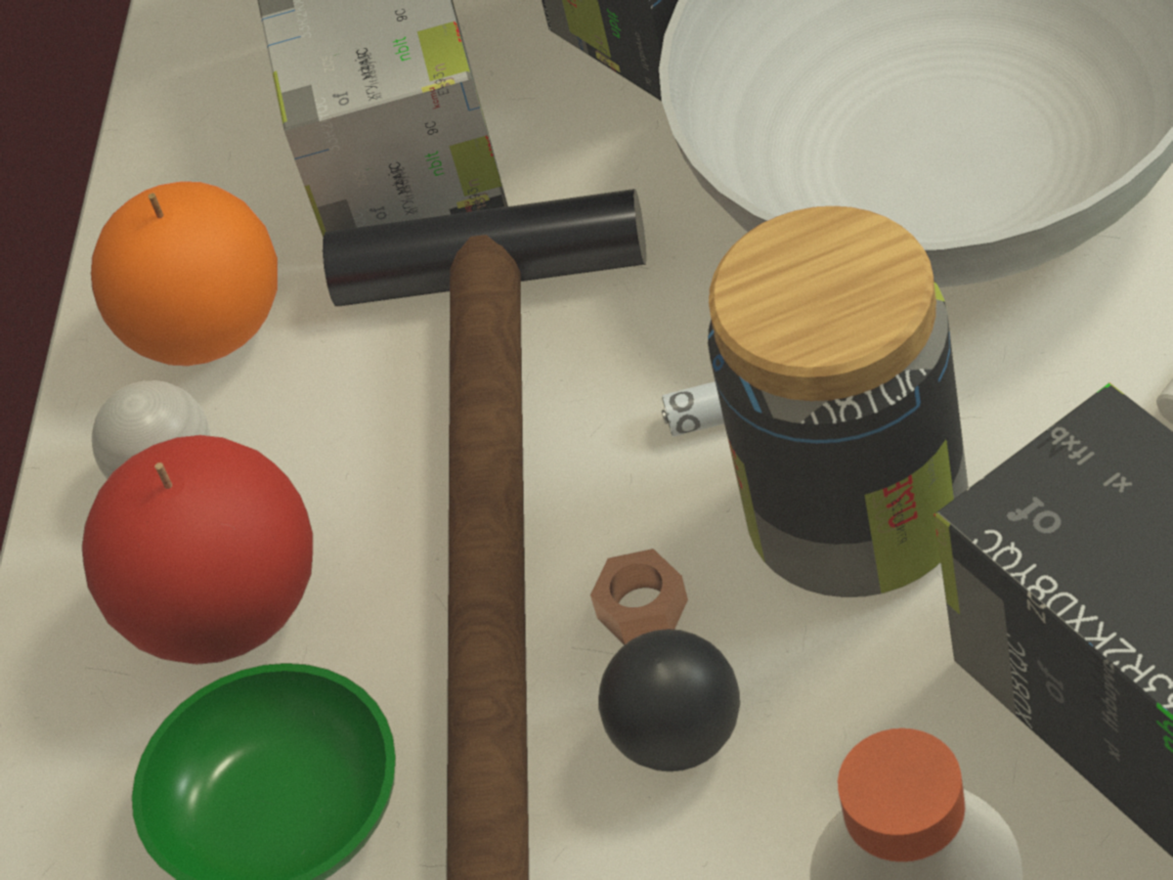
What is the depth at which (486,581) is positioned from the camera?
91.4cm

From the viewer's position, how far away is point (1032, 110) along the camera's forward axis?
102.7 centimetres

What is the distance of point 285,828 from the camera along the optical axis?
896 mm

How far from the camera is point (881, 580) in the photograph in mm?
903

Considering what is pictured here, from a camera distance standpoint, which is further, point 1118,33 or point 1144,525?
point 1118,33

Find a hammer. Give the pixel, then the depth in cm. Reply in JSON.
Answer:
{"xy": [486, 471], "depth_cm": 94.1}

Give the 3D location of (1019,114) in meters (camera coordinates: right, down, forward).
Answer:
(0.152, -0.114, 1.026)

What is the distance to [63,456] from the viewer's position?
39.82 inches

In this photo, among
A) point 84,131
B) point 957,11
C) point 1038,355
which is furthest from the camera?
point 84,131

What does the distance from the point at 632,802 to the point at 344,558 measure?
0.461 ft

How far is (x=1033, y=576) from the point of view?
816 millimetres

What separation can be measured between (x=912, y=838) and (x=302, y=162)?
40.3 cm

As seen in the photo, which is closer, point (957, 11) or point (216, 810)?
point (216, 810)

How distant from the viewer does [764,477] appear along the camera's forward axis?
87.6cm

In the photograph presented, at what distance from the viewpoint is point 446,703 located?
0.919 meters

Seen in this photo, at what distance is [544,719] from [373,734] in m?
0.054

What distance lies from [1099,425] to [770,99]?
240 millimetres

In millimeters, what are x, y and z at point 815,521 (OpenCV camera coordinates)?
(69, 25, 881)
